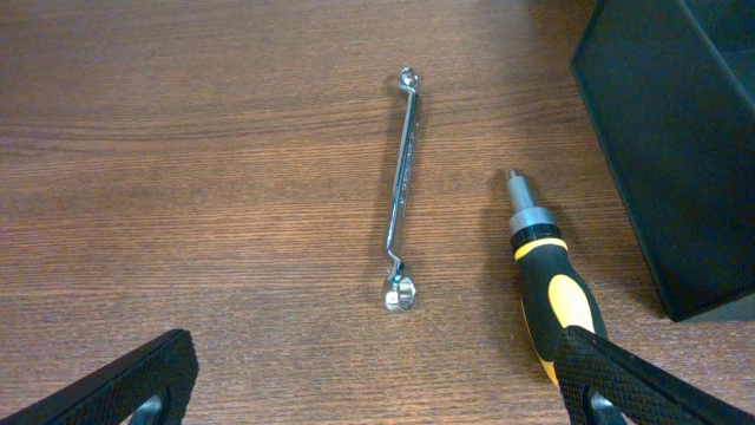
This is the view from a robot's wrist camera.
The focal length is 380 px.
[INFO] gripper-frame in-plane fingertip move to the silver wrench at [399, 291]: 1.1 centimeters to the right and 4.8 centimeters down.
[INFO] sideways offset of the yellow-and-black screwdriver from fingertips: 7.6 centimeters to the right.
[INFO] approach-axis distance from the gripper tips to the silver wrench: 8.6 centimeters.
